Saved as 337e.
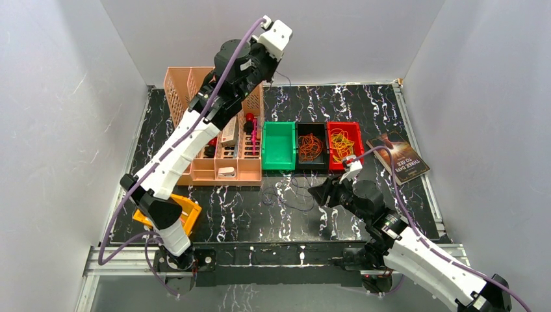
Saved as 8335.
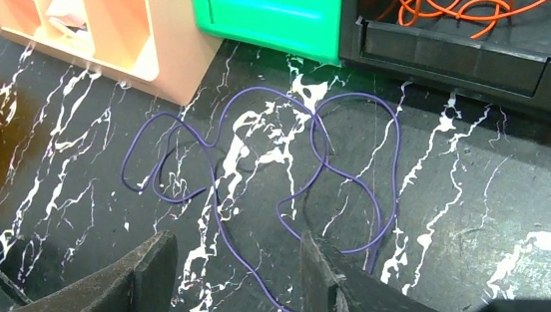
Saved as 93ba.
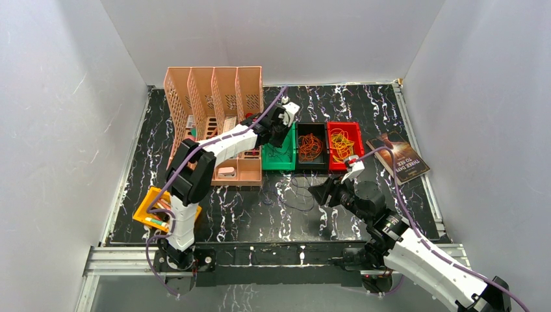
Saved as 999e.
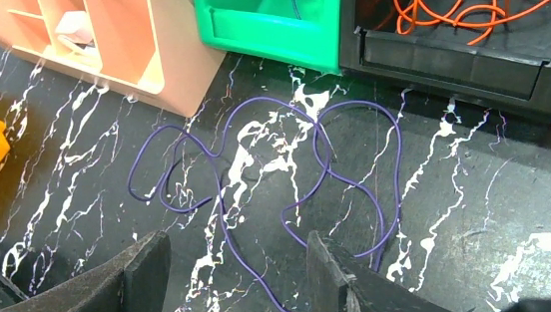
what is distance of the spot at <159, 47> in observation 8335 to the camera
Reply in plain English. Its depth is about 0.308 m.
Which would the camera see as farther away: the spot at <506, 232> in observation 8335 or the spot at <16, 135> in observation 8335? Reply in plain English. Farther: the spot at <16, 135> in observation 8335
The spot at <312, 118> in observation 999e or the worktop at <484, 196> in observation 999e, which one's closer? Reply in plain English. The worktop at <484, 196> in observation 999e, I think.
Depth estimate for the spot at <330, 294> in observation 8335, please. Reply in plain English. About 0.089 m from the camera.
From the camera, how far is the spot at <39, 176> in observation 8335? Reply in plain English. 0.399 m.
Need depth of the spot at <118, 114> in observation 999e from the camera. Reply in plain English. It's about 0.400 m away.
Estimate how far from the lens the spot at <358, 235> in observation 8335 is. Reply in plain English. Around 0.253 m.
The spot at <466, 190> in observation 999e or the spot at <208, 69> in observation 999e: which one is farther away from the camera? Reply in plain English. The spot at <208, 69> in observation 999e.
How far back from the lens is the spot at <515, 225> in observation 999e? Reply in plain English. 0.224 m.
